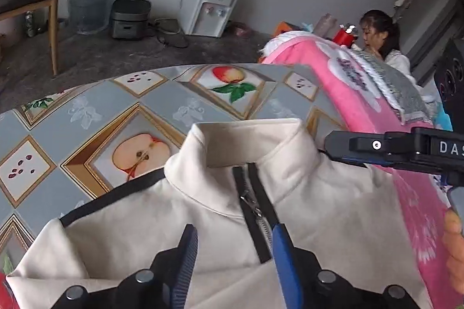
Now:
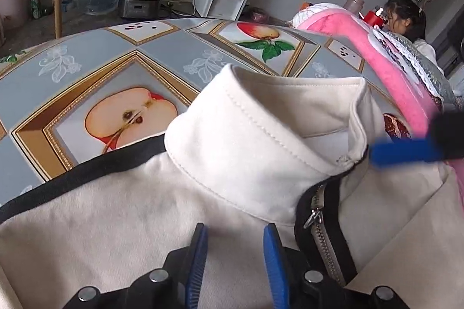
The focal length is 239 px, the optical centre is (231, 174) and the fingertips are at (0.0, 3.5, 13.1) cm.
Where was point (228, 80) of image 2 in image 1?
[198, 132]
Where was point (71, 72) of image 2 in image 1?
[95, 121]
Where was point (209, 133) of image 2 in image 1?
[190, 165]
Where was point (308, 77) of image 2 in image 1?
[260, 116]
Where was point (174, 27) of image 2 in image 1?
[164, 78]
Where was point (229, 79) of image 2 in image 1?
[198, 131]
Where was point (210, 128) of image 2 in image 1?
[190, 162]
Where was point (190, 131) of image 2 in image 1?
[178, 164]
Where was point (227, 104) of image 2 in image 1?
[199, 147]
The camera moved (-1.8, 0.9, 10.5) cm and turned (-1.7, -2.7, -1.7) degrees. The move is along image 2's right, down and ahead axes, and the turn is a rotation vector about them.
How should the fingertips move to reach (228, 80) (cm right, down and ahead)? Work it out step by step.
Match in image 1: (198, 132)
Lens distortion: too large to triangulate
Estimated depth ≈ 11.3 cm
Right of the camera ≈ -0.2 cm
Down from the camera ≈ -4.7 cm
Offset = (right, down, depth) − fingertips = (-0.2, -4.7, 11.3) − (0.0, 3.5, 13.1) = (-0.2, -8.2, -1.8) cm
Between the fingers? no
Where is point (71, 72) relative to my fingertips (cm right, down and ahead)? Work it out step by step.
Match in image 1: (95, 121)
Lens distortion: too large to triangulate
Estimated depth ≈ 15.7 cm
Right of the camera ≈ -13.8 cm
Down from the camera ≈ -8.8 cm
Offset = (right, down, depth) − fingertips = (-13.8, -8.8, 15.7) − (0.0, 3.5, 13.1) = (-13.8, -12.3, 2.6) cm
Between the fingers? no
